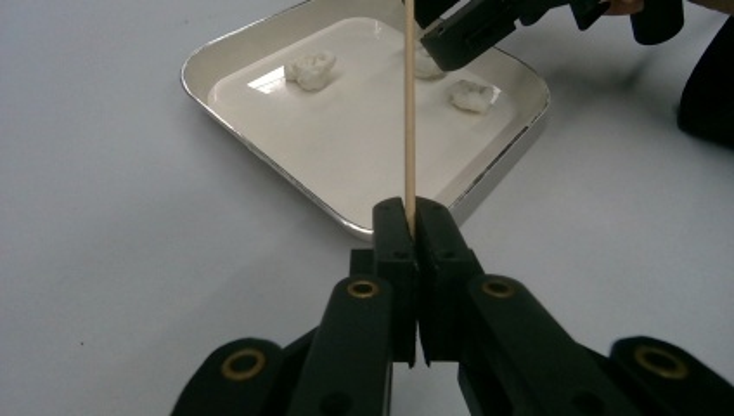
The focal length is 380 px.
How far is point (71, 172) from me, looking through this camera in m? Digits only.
0.163
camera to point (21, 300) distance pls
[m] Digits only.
0.131
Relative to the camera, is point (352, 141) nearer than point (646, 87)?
Yes.
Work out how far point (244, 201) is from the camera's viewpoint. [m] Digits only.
0.163
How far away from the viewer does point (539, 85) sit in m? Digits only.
0.205
